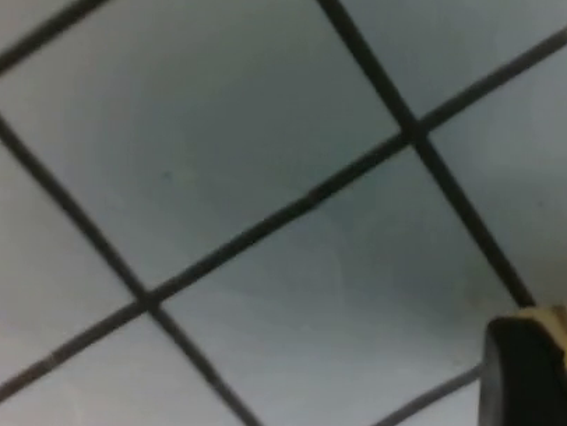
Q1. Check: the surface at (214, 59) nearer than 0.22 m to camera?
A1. yes

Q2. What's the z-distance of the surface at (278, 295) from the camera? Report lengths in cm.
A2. 14.6 cm

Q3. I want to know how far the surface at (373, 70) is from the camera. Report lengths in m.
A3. 0.131 m

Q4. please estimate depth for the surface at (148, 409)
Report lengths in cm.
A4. 15.5 cm

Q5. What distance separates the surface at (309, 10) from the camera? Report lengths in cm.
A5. 12.8 cm

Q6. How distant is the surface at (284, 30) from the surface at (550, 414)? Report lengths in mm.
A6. 71 mm

